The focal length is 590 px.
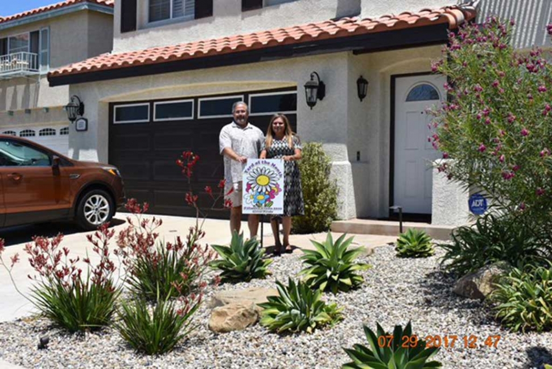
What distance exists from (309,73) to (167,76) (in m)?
3.51

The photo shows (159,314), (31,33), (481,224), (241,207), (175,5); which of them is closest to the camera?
(159,314)

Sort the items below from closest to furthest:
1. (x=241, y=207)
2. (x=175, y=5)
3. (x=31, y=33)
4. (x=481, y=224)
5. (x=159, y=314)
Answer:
(x=159, y=314)
(x=481, y=224)
(x=241, y=207)
(x=175, y=5)
(x=31, y=33)

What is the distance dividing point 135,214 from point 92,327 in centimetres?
108

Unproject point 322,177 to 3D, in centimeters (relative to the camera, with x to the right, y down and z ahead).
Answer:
(73, -11, 920)

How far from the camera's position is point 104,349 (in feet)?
14.3

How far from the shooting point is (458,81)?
5.04 metres

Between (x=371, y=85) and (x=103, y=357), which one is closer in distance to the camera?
(x=103, y=357)

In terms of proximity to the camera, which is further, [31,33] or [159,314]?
[31,33]

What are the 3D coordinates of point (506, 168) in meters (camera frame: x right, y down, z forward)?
(1.72, -0.12, 4.40)

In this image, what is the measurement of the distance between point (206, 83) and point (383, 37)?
3.91 m

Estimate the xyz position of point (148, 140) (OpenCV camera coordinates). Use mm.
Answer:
(-2756, -962, 12750)

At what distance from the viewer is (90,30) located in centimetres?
1608

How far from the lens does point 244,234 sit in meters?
9.41

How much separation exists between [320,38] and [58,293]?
246 inches

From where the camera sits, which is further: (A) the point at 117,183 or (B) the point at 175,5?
(B) the point at 175,5

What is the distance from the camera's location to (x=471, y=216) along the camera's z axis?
583cm

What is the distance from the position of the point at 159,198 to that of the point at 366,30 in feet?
19.2

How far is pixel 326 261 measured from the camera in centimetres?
520

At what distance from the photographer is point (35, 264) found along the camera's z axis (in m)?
4.64

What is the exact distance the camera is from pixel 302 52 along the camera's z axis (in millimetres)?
9703

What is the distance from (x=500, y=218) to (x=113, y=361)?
11.1 ft

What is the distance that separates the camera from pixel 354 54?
9617mm
